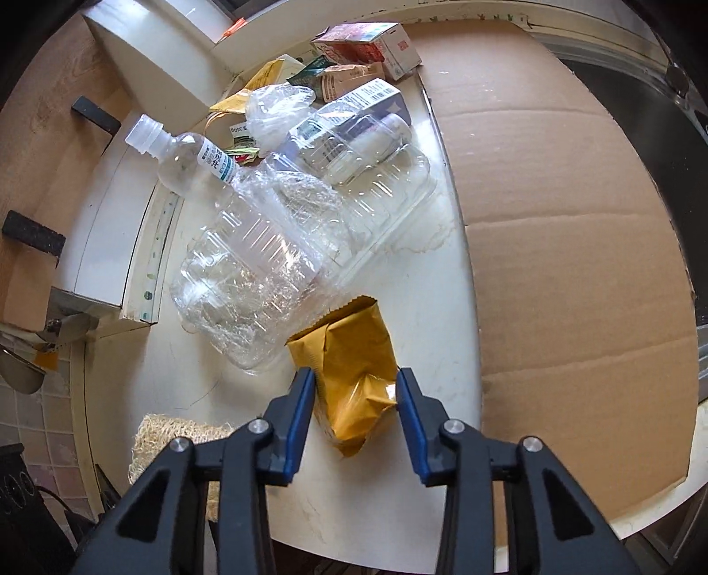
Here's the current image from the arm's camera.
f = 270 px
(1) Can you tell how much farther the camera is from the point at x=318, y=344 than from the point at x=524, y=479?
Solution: about 2.2 inches
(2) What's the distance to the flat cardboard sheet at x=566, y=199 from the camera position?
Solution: about 4.5 inches
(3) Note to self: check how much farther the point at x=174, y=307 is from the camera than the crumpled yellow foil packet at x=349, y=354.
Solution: about 4.8 inches
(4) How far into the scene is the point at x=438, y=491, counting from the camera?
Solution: about 4.6 inches
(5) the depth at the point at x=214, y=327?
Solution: about 5.6 inches
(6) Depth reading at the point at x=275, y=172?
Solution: about 5.5 inches
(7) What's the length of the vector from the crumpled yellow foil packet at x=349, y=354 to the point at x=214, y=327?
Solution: about 3.4 inches
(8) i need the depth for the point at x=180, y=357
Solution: about 8.4 inches
